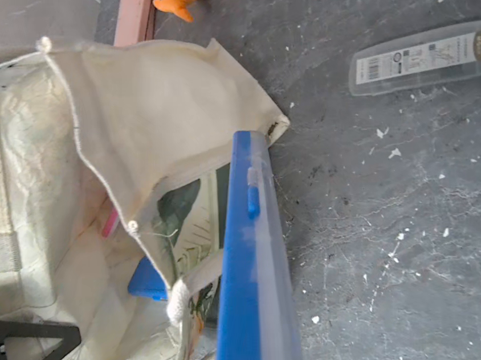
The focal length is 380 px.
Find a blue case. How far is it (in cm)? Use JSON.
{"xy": [249, 284], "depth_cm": 9.3}
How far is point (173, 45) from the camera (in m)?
0.349
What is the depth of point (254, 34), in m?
0.500
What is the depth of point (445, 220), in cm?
32.7
